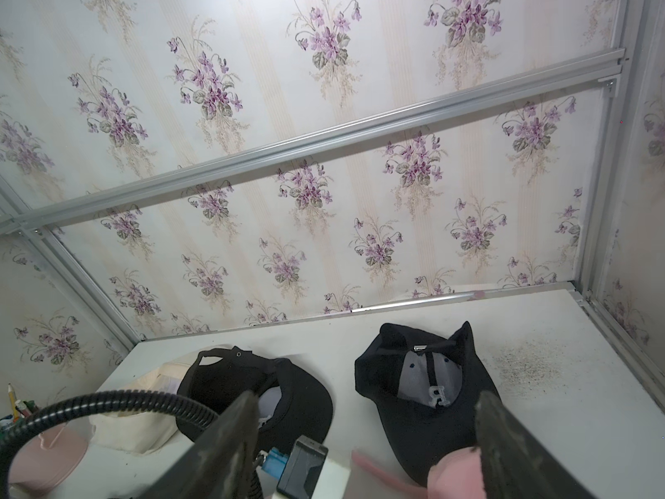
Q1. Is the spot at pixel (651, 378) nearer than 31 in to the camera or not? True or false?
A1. True.

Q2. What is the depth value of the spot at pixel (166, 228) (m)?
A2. 0.707 m.

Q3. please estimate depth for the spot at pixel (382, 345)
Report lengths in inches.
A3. 19.0 in.

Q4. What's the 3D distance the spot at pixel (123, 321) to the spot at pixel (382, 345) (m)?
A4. 0.785 m.

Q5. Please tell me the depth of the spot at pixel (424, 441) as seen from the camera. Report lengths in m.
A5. 0.388 m.

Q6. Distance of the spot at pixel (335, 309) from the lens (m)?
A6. 0.740 m.

